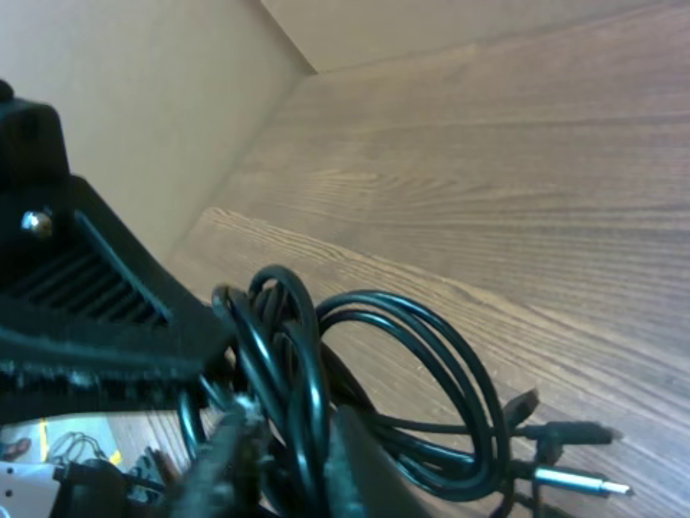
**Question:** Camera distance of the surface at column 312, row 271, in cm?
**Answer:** 63.5 cm

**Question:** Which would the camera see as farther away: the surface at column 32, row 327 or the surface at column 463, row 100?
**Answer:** the surface at column 463, row 100

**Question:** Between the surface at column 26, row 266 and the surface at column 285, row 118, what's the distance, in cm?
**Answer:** 95.4 cm

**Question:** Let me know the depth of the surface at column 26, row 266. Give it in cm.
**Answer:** 10.8 cm

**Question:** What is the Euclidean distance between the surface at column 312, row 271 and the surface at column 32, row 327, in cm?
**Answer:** 54.4 cm

